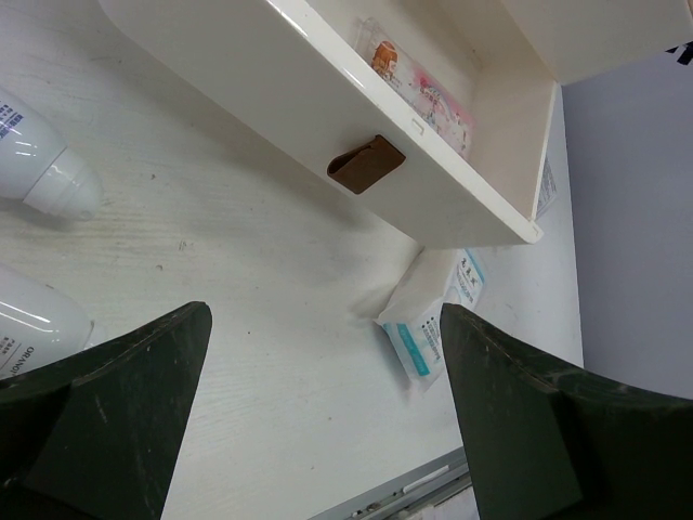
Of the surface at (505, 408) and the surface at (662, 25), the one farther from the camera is the surface at (662, 25).
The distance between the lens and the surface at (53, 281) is 8.8 in.
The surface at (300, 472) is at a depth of 12.4 in.
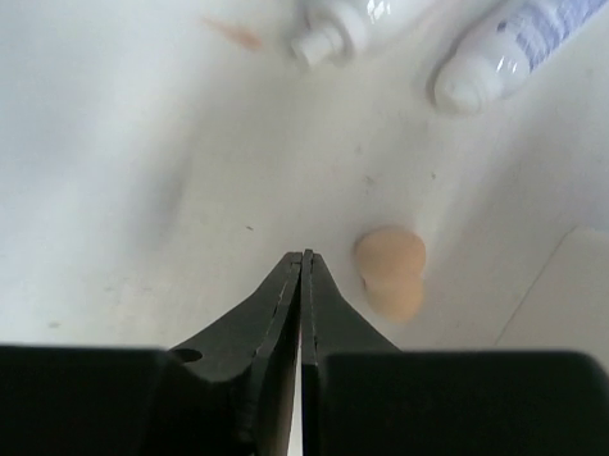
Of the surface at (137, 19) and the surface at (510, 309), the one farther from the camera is the surface at (510, 309).
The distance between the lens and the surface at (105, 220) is 9.7 in.
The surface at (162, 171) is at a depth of 9.9 in.
